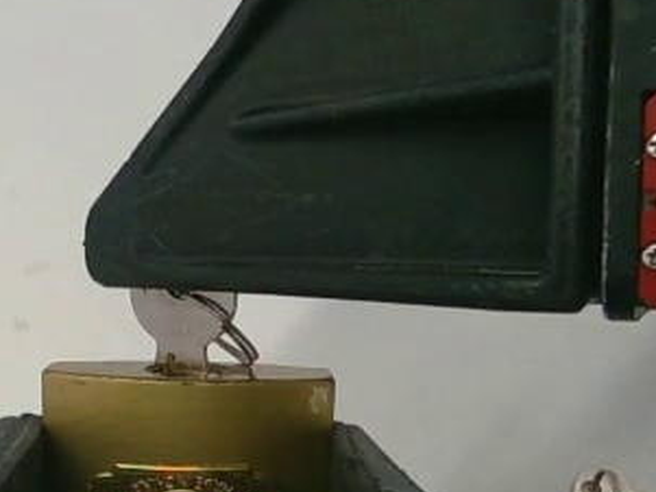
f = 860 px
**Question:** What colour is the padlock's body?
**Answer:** The padlock's body is a brassy gold colour.

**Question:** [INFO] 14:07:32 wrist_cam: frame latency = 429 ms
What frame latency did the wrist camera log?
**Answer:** 429 ms

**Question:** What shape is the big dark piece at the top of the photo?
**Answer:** It is a tapered wedge with a slanted left edge and a rounded lower corner.

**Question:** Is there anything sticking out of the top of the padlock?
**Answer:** Yes, a silvery key with a metal ring through it is sticking out of the top.

**Question:** Give the depth of the silver key at pixel x=181, y=331 relative to the camera. Answer in centimetres.
**Answer:** about 13.8 cm

